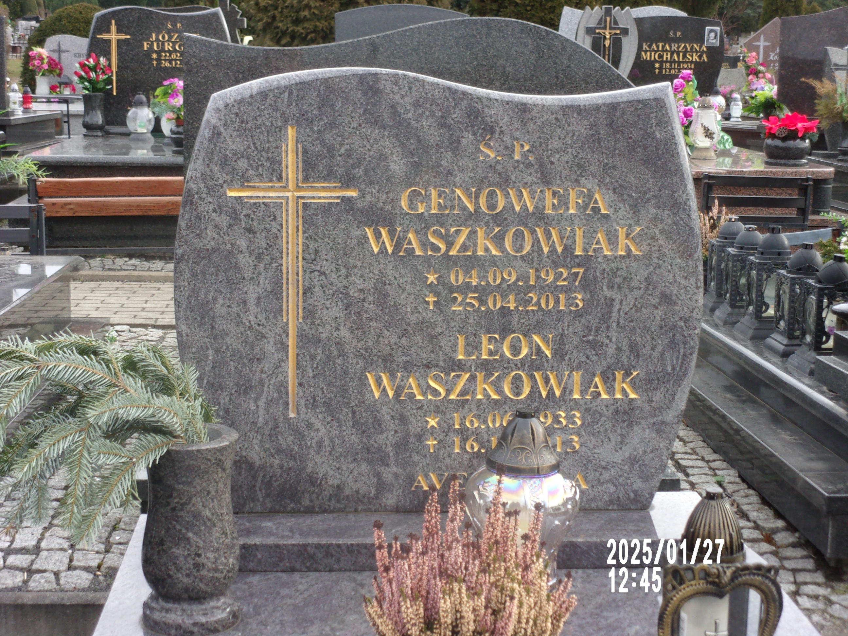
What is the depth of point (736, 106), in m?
12.13
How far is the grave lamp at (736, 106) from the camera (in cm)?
1218.2
